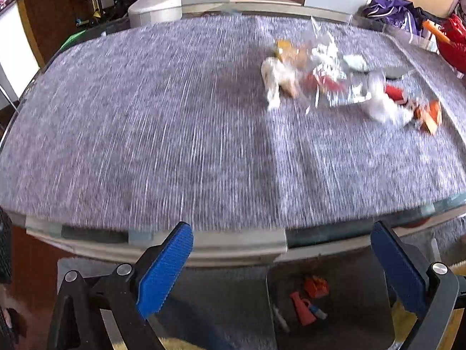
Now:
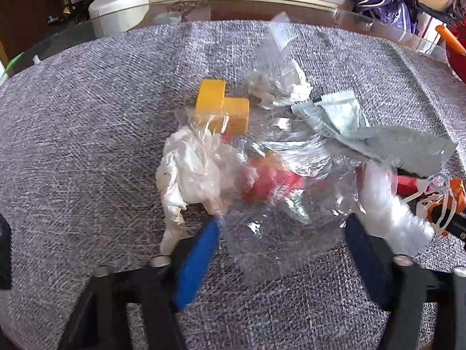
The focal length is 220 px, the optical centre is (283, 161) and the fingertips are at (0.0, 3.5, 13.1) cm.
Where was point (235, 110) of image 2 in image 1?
[299, 53]
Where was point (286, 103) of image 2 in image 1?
[324, 57]
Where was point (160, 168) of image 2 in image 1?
[266, 66]
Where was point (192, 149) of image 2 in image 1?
[280, 63]
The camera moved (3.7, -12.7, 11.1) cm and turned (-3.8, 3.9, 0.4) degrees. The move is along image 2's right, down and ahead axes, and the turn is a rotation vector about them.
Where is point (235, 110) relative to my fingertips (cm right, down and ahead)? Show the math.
Same point in image 1: (299, 53)
Lens distortion: too large to triangulate
Depth by eye: about 15.3 cm
Right of the camera: about -3.5 cm
Down from the camera: about -3.6 cm
Offset = (right, down, depth) - fingertips = (-3.5, -3.6, 15.3) - (0.0, 3.5, 13.1) = (-3.5, -7.1, 2.2) cm
Between the fingers? no
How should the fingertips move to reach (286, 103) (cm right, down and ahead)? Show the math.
Same point in image 1: (324, 57)
Lens distortion: too large to triangulate
Depth by eye: about 16.8 cm
Right of the camera = (x - centre x) * depth / focal length = (286 - 283) * 16.8 / 220 = 0.2 cm
Down from the camera = (y - centre y) * depth / focal length = (103 - 161) * 16.8 / 220 = -4.4 cm
Offset = (right, down, depth) - fingertips = (0.2, -4.4, 16.8) - (0.0, 3.5, 13.1) = (0.2, -7.9, 3.7) cm
Between the fingers? no
